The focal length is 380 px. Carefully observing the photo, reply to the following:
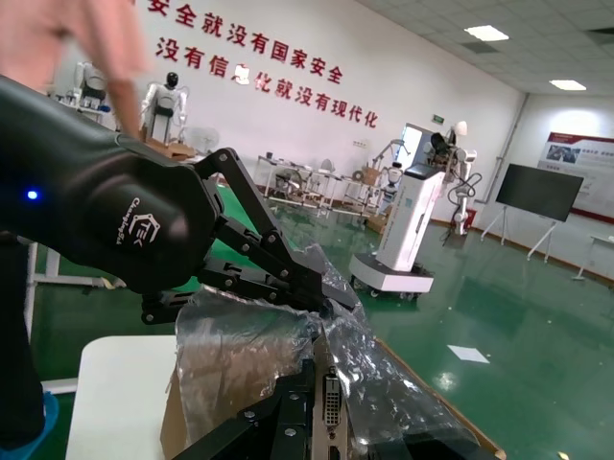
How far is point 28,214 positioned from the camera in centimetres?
18.1

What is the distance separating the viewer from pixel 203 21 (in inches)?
221.28

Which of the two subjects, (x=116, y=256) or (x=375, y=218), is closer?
(x=116, y=256)

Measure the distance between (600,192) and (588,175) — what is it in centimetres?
32.1

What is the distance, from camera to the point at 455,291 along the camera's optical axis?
3963 mm

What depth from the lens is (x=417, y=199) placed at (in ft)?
10.240

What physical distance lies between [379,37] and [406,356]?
5869 mm

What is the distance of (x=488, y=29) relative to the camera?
5777 mm

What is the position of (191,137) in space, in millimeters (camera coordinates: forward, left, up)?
(6023, 1887, 1526)

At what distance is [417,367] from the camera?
7.557ft

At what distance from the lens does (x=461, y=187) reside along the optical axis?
3160 millimetres

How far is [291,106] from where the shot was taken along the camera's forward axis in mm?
6381

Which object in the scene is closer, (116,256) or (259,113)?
(116,256)

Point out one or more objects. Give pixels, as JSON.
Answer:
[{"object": "bagged graphics card", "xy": [326, 402]}]

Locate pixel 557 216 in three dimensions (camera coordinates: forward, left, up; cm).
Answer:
(594.8, -397.3, 26.1)

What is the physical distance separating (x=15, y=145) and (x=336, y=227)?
543.6 cm

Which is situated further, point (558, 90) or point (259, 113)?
point (558, 90)

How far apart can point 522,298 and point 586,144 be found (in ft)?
11.588
